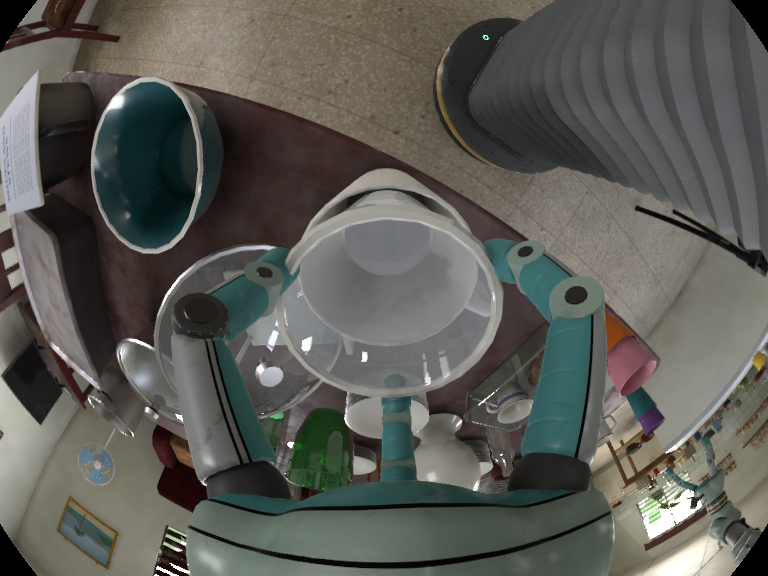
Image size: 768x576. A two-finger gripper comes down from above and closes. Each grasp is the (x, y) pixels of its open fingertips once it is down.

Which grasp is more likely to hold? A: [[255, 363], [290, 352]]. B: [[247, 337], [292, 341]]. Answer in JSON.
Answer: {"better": "A", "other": "misses"}

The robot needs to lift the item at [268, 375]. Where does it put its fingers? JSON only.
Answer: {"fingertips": [[254, 352], [295, 370]]}

